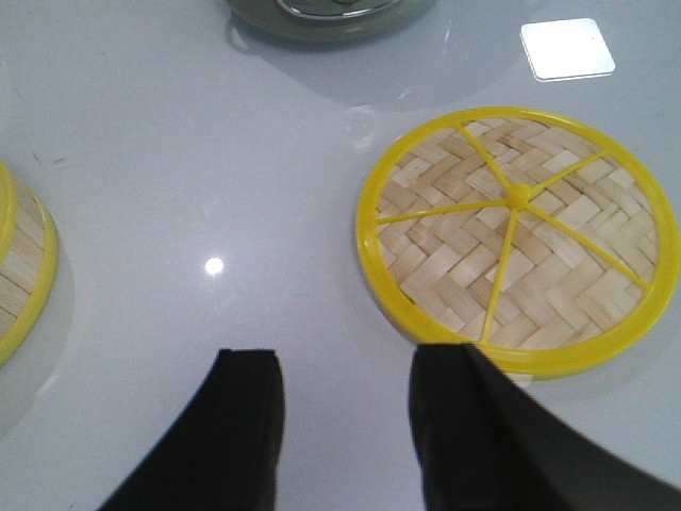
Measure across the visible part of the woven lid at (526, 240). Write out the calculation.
Actual size ≈ 21.5 cm
Opposite edges: (364, 188), (672, 287)
Size in the image = √((672 - 364)² + (287 - 188)²) = 324 px
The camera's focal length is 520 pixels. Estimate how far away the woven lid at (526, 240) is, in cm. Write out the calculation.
Distance = focal length × actual size / size in the image = 520 × 21.5 / 324 = 34.5 cm
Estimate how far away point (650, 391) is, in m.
0.33
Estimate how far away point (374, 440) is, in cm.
32.5
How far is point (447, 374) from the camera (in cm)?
10.1
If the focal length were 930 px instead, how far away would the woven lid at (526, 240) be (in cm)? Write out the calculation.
Distance = focal length × actual size / size in the image = 930 × 21.5 / 324 = 61.7 cm
